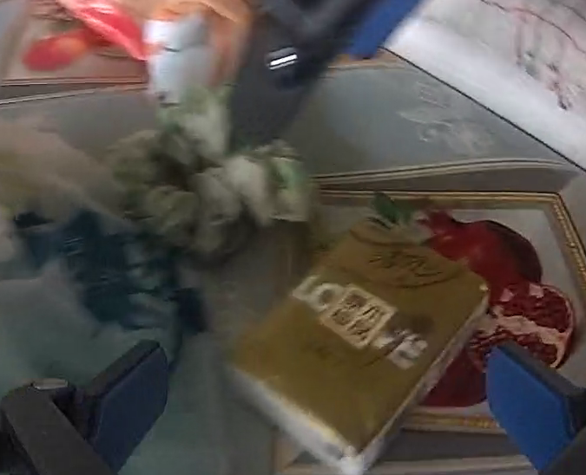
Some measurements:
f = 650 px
### point (426, 422) vs point (72, 208), which is further away
Return JSON.
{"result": "point (72, 208)"}

### Could you estimate how far point (187, 10) is from the camera in centimeters? Return JSON.
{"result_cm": 30.9}

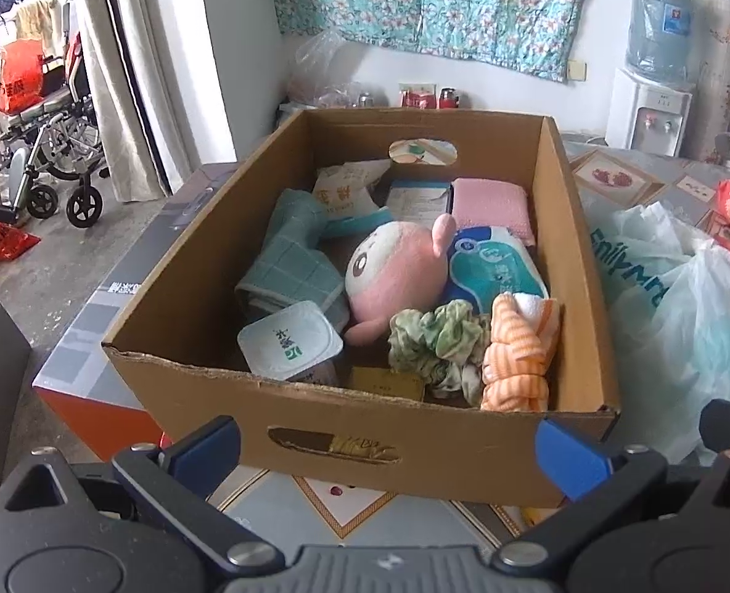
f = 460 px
### point (571, 484) vs point (356, 232), which is further away
Return JSON.
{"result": "point (356, 232)"}

### Could you estimate how far point (496, 342) is from the camera in centimeters? Return JSON.
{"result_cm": 30.2}

